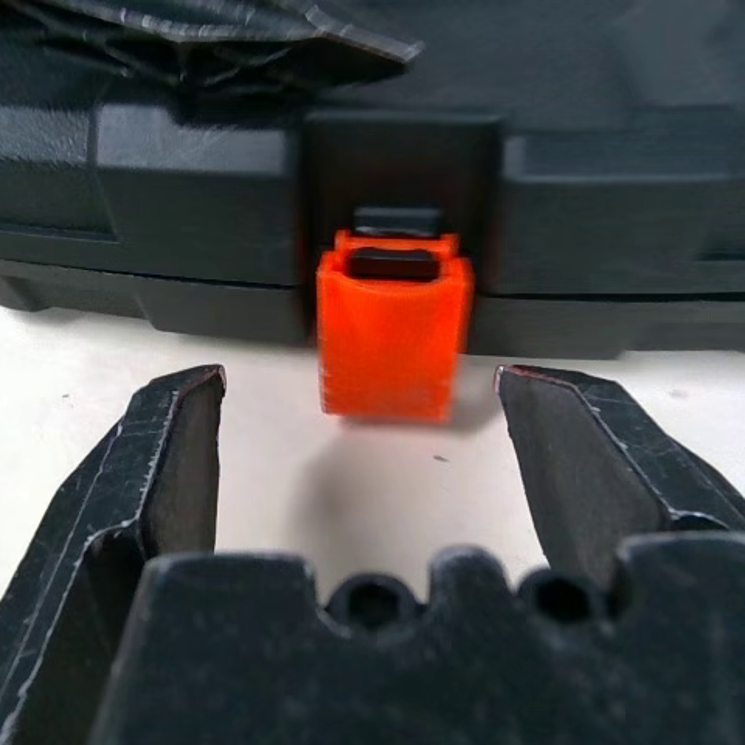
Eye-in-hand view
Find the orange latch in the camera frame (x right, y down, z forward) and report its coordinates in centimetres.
(1.2, -1.3, 10.3)

